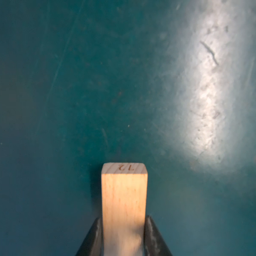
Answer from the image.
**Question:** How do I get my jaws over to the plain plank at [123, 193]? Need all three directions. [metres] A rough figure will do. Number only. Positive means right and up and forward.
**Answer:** [0.00, 0.03, 0.00]

